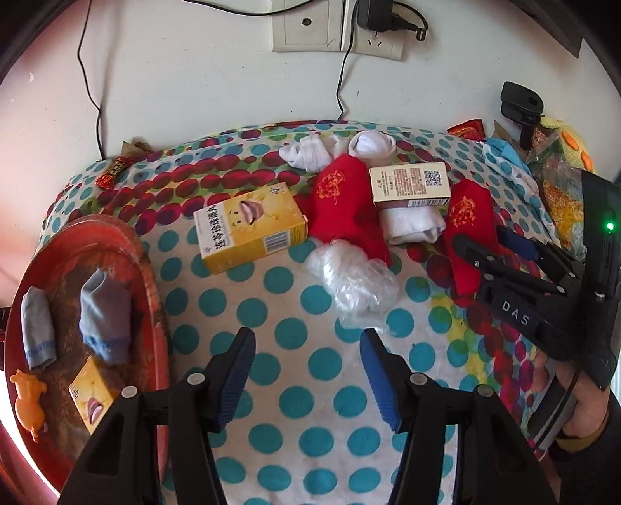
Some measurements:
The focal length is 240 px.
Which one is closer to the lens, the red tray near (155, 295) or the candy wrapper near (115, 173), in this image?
The red tray
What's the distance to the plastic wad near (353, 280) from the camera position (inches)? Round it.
About 6 in
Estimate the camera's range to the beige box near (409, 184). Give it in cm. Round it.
About 16 cm
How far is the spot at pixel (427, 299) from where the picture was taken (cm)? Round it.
About 19 cm
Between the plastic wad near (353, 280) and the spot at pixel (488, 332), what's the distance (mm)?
About 150 mm
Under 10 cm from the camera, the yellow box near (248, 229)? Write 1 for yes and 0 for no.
0
